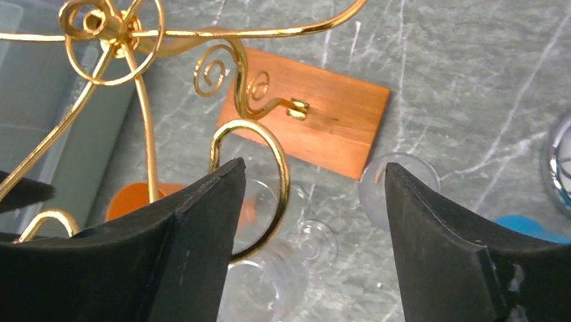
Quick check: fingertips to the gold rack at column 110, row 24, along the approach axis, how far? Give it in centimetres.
7.2cm

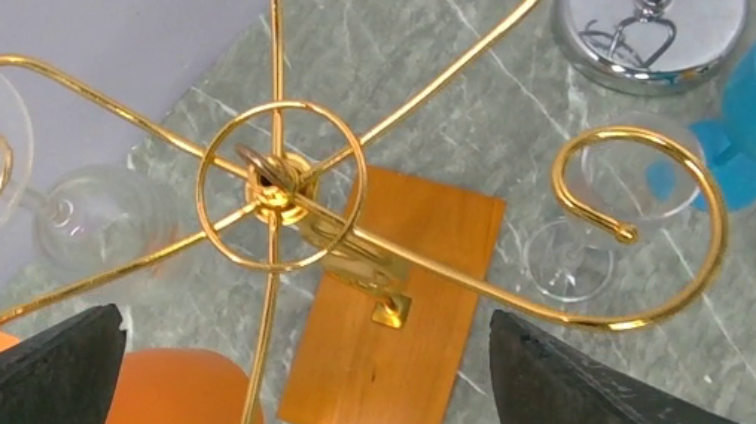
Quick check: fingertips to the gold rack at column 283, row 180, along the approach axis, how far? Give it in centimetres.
5.9cm

